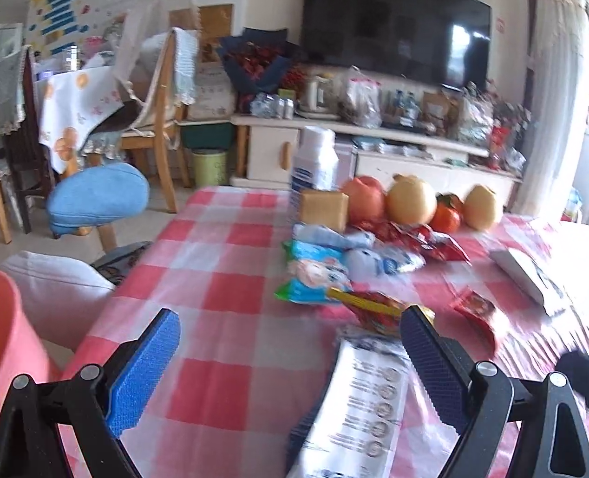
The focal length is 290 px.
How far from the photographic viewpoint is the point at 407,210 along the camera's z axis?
1.266 ft

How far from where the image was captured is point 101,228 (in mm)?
579

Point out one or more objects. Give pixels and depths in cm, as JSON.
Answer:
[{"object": "yellow-red wrapper", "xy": [376, 311], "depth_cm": 19.6}, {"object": "checked table", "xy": [221, 297], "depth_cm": 26.7}, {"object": "white-and-blue pouch", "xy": [351, 427], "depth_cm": 14.2}]

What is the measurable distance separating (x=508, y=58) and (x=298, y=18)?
145.3 centimetres

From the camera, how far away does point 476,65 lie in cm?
128.9

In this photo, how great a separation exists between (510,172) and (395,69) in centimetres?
96.9

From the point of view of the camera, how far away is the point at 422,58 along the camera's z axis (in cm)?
131.3

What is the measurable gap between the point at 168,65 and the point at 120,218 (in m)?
0.80

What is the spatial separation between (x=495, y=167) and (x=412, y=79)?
28.97 inches

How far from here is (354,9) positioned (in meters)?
1.19

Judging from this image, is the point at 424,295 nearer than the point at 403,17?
Yes

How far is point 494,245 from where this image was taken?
0.40 m

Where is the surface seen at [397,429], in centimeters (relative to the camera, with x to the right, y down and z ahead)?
(6.4, 11.9, 14.0)

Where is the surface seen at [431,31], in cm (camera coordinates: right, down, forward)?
(81.5, -121.9, 121.5)

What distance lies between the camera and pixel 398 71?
54.06 inches

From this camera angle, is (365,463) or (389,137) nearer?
(365,463)

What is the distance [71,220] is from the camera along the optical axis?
18.90 inches

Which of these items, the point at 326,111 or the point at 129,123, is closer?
the point at 129,123
